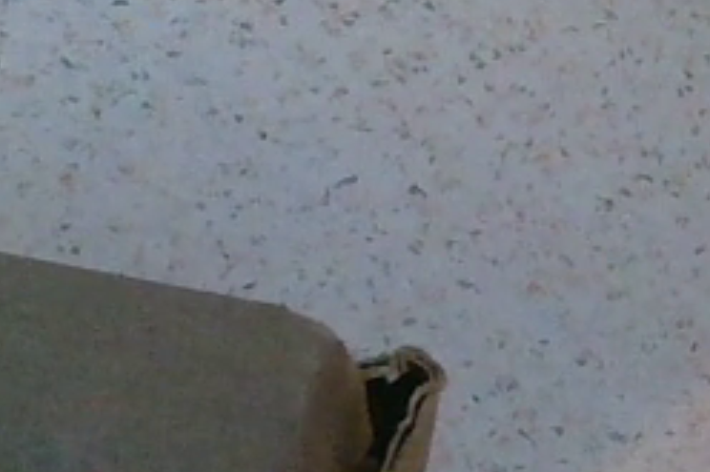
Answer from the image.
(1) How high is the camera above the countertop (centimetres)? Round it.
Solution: 26 cm.
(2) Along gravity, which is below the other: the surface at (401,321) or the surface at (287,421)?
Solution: The surface at (401,321).
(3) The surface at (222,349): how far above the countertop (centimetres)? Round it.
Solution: 17 cm.
